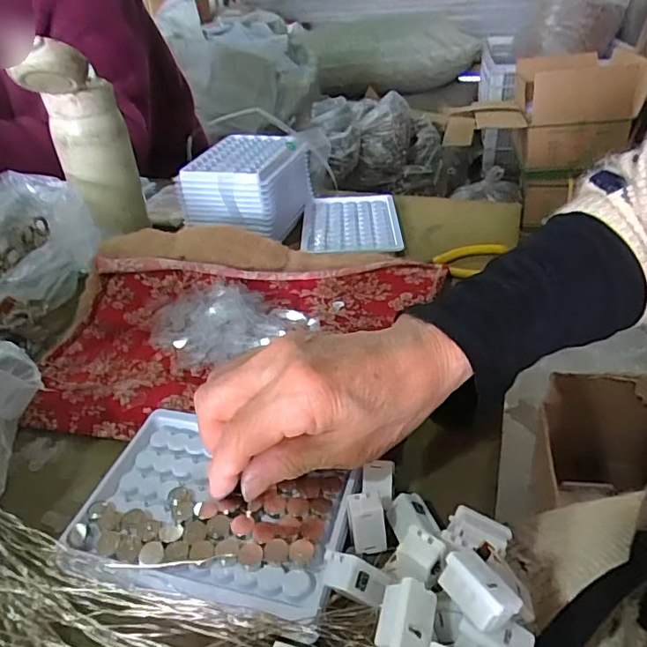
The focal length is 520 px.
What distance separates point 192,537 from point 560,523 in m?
0.258

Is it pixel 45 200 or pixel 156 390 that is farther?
pixel 45 200

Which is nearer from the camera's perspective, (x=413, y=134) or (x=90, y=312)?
(x=90, y=312)

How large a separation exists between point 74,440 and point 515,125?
177.1 centimetres

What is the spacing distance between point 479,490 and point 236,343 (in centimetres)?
18.9

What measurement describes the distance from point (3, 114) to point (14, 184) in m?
0.515

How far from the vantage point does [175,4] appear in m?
1.818

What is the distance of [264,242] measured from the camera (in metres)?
0.451

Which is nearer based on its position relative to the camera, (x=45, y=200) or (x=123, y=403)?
(x=123, y=403)

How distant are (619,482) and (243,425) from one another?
1070 millimetres

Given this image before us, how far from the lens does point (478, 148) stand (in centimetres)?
256.8

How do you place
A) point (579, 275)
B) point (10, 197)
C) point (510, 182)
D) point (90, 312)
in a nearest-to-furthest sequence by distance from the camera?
point (579, 275) → point (90, 312) → point (10, 197) → point (510, 182)

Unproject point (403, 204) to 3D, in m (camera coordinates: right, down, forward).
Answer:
(0.092, -0.138, 0.595)

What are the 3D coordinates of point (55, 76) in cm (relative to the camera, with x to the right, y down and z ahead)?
(-21.2, -19.5, 40.8)

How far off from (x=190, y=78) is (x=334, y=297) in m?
1.390

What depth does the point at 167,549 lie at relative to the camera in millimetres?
237

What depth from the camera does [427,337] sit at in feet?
0.847

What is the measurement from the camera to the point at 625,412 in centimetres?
98.0

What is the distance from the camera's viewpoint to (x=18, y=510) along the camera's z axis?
0.942ft

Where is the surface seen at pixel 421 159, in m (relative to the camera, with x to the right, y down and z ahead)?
(0.327, -0.547, 1.719)

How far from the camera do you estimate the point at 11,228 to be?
0.491 meters

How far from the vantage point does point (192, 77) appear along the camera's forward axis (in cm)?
155.2

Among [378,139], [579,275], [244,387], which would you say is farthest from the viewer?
[378,139]
